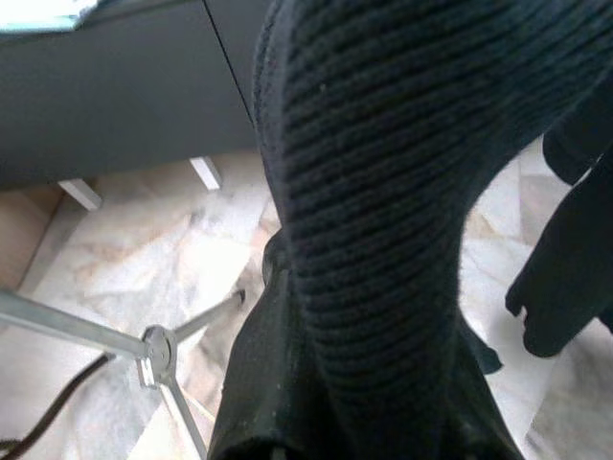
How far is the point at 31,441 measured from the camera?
0.629m

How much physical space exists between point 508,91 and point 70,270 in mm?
1140

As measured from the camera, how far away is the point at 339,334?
0.066 metres

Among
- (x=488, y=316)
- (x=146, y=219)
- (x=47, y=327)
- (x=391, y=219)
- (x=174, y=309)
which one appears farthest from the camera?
(x=146, y=219)

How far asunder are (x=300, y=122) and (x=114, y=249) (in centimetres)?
106.8

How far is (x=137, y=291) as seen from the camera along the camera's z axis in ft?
2.988

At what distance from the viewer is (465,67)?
56 millimetres

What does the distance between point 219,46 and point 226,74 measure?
0.051 m

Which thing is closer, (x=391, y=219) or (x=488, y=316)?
(x=391, y=219)

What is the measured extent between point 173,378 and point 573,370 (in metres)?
0.624

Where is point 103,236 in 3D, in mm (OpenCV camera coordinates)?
(-544, 10, 1039)

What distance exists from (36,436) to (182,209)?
0.573 m

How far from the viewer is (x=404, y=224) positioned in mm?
62

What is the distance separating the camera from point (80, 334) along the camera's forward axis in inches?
15.13

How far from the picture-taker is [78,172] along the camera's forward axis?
0.865 meters

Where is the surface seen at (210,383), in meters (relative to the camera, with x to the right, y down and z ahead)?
(-0.184, 0.294, 0.747)

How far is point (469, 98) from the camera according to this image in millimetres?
58

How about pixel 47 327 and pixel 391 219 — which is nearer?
pixel 391 219

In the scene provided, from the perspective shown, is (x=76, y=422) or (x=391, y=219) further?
(x=76, y=422)

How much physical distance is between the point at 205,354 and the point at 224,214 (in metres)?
0.359

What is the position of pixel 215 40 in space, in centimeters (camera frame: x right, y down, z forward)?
(-14.3, -30.4, 60.7)

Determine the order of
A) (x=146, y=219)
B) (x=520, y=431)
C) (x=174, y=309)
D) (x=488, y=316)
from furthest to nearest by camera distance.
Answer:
(x=146, y=219), (x=174, y=309), (x=488, y=316), (x=520, y=431)

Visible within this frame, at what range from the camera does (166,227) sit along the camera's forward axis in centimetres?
100.8
